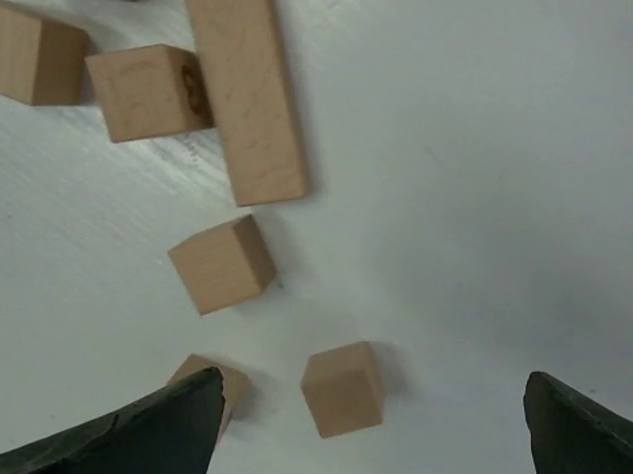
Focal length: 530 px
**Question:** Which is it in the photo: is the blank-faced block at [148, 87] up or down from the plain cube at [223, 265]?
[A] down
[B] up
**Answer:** [B] up

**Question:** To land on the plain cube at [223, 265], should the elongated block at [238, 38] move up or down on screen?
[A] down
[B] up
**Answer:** [A] down

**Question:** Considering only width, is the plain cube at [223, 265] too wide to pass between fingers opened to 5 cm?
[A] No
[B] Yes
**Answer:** [A] No

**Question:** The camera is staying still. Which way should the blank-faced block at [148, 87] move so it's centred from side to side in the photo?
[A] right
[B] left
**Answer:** [A] right

